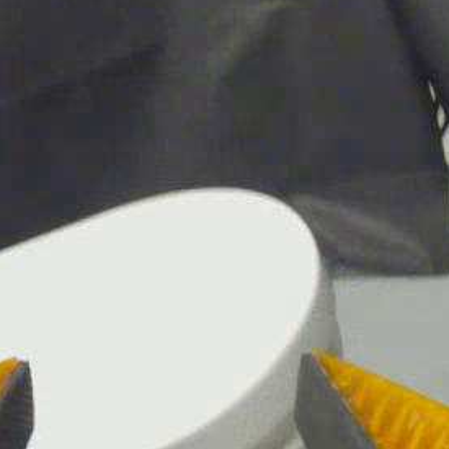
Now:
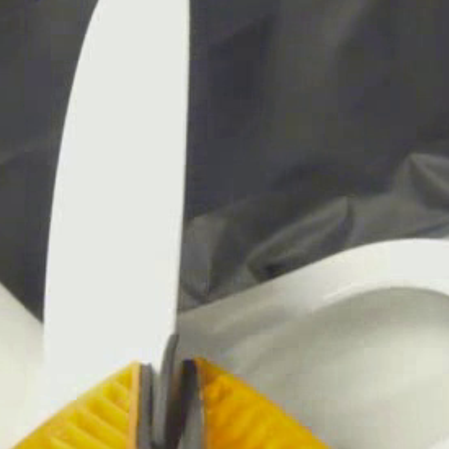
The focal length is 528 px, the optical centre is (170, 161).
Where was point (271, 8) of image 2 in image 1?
[148, 33]
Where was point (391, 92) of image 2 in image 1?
[265, 127]
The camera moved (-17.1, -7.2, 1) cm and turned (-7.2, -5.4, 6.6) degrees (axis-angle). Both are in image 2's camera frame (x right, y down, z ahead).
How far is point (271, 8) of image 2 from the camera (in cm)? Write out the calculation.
Same point in image 1: (148, 33)
Lens distortion: too large to triangulate
Depth by eye: about 89.2 cm
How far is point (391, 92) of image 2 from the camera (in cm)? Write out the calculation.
Same point in image 1: (265, 127)
Lens distortion: too large to triangulate
Depth by eye: about 96.0 cm
